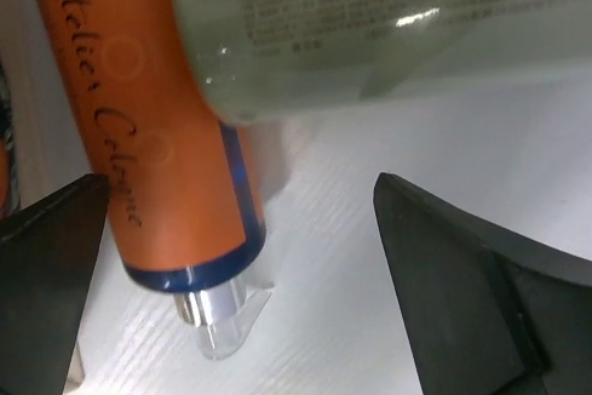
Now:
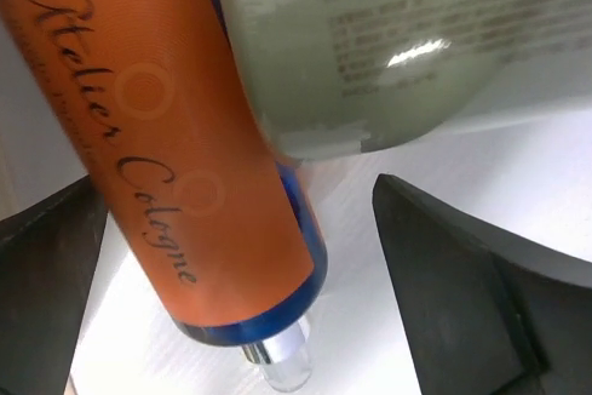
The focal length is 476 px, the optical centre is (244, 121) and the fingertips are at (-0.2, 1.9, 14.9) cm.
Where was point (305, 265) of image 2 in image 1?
[237, 231]
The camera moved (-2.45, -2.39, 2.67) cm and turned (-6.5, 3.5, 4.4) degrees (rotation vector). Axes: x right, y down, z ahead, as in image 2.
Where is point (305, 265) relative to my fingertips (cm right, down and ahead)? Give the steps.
In image 1: (237, 231)
Lens distortion: small
Without the rotation = (237, 231) rotated by (6.5, -3.5, -4.4) degrees = (215, 177)
Parallax in x = 215 − 305 = -90 px
Pixels from centre = 215 − 244 = -29 px
Depth = (focal length × move right − pixels from centre × move ahead) / parallax = (476 × (-2.45) − (-29) × 2.67) / (-90) = (-1166.2 − (-77.43)) / (-90) = -1088.77 / (-90) = 12.1 cm
Right of the camera = (x − centre x) × depth / focal length = (305 − 244) × 12.1 / 476 = 1.6 cm
Down from the camera = (y − centre y) × depth / focal length = (265 − 121) × 12.1 / 476 = 3.7 cm
From the fingertips = (right, down, depth) − fingertips = (1.6, 3.7, 12.1) − (-0.2, 1.9, 14.9) = (1.8, 1.8, -2.8) cm
Would closing now pinch that exact spot? maybe
